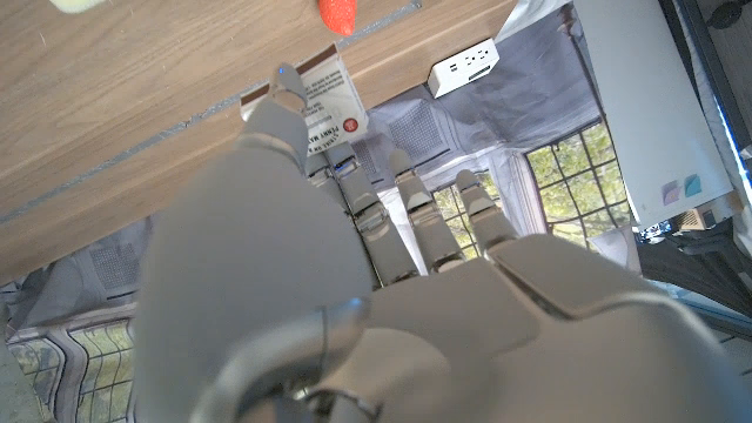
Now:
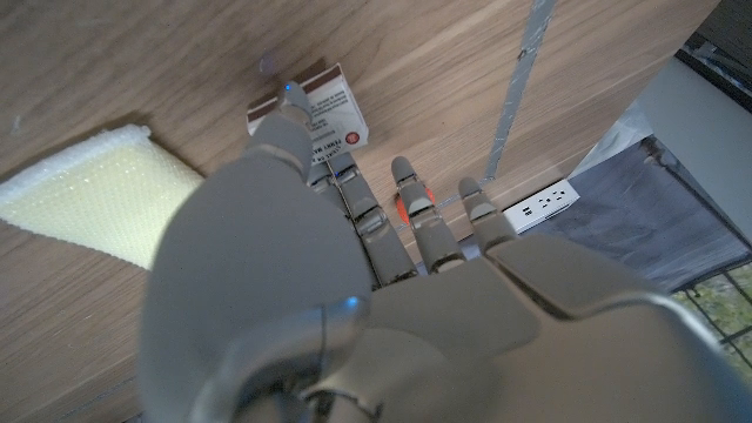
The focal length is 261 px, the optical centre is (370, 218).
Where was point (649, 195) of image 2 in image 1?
[552, 64]
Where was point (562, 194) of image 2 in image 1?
[485, 53]
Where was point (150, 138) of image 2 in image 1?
out of view
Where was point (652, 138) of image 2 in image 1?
[571, 5]
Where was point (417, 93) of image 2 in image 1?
out of view
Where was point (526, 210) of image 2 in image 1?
[453, 68]
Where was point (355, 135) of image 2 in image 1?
moved
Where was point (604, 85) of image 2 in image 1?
out of view
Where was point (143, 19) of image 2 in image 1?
out of view
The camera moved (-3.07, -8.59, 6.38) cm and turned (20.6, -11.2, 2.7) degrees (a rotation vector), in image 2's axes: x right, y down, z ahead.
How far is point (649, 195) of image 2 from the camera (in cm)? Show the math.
Match in image 1: (552, 64)
Lens distortion: small, but non-square pixels can throw off triangulation
Estimated depth ≈ 50.7 cm
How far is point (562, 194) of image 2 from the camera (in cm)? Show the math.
Match in image 1: (485, 53)
Lens distortion: small, but non-square pixels can throw off triangulation
Estimated depth ≈ 52.3 cm
